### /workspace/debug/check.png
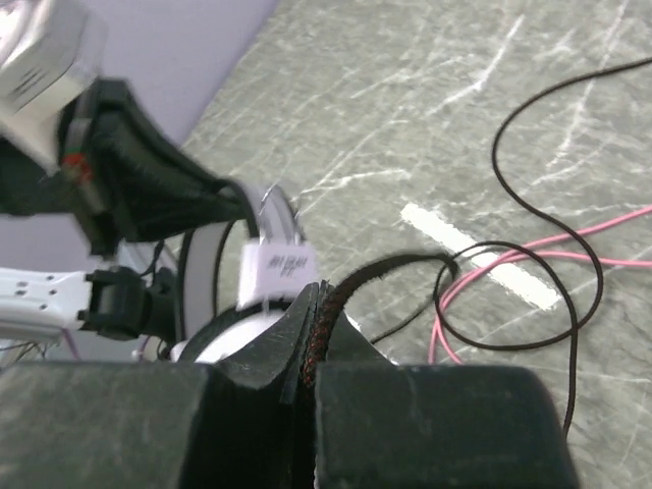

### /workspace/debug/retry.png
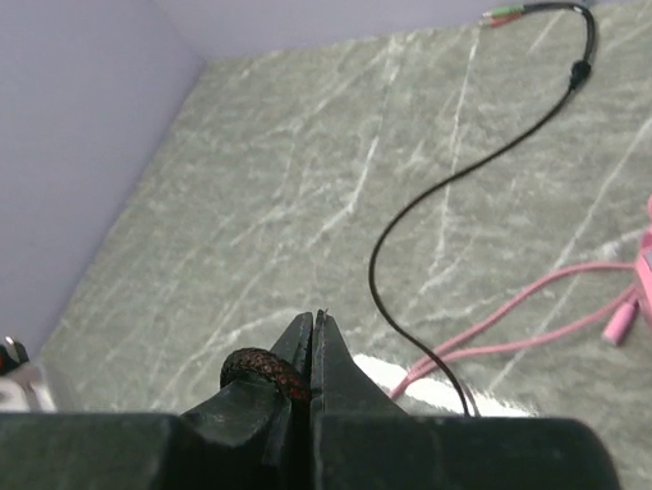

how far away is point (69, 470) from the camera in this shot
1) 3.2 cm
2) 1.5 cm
1) 3.2 cm
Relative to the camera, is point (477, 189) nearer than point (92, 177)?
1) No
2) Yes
2) Yes
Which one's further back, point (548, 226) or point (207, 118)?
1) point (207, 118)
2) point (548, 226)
1) point (207, 118)
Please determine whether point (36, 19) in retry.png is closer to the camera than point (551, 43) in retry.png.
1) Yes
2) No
2) No
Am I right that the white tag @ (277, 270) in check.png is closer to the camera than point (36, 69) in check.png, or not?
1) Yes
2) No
2) No
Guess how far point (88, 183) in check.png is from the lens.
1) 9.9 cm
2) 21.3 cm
2) 21.3 cm
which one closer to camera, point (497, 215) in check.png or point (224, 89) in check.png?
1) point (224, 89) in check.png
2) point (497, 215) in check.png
2) point (497, 215) in check.png
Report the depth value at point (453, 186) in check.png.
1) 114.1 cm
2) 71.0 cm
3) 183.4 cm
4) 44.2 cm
4) 44.2 cm
